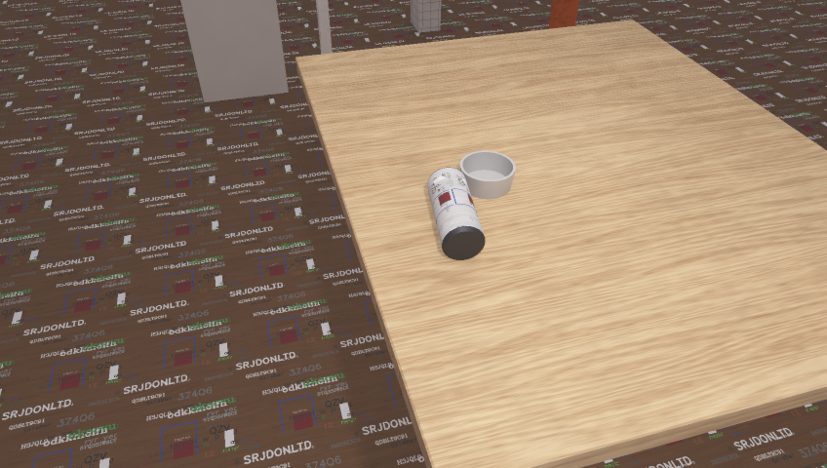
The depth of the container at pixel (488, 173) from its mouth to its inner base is 1.1 inches.
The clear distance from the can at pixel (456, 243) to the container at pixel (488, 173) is 0.3 inches.
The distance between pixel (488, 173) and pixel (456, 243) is 7.9 inches.
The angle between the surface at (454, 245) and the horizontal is 90°.
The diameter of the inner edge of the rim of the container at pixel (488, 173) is 2.8 inches.
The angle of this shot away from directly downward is 50°.
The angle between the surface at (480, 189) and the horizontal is 84°.
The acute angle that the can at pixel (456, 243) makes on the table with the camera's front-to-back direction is 7°.
